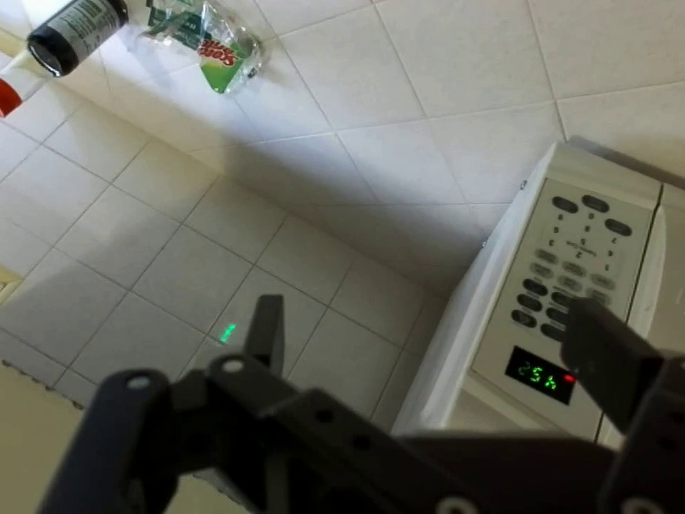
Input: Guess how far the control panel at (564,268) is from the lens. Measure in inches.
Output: 13.6
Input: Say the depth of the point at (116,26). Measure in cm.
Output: 52.6
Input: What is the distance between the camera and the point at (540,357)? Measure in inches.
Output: 12.3
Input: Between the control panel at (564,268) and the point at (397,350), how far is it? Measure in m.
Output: 0.340
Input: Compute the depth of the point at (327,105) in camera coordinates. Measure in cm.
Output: 50.7
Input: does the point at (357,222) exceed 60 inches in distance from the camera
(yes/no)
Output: no
